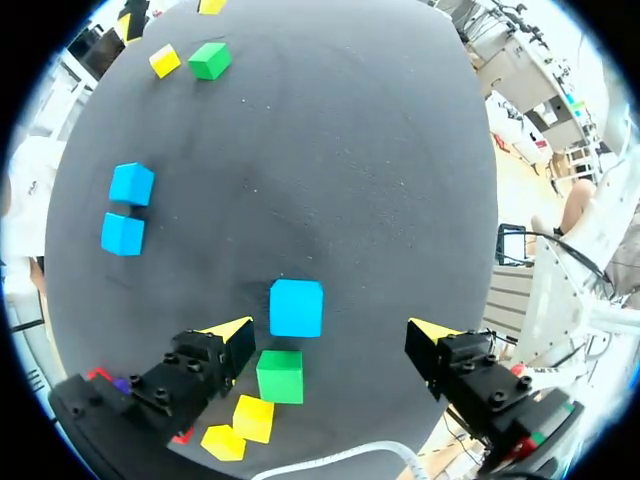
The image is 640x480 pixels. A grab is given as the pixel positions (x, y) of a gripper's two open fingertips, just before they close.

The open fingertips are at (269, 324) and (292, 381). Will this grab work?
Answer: No

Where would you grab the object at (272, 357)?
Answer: [[249, 368], [317, 370]]

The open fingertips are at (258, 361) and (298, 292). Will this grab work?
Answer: No

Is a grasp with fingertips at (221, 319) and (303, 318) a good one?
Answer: No

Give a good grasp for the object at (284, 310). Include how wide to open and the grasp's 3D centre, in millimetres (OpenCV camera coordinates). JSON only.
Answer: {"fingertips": [[258, 302], [334, 304]], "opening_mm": 52, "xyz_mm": [-23, 40, 138]}

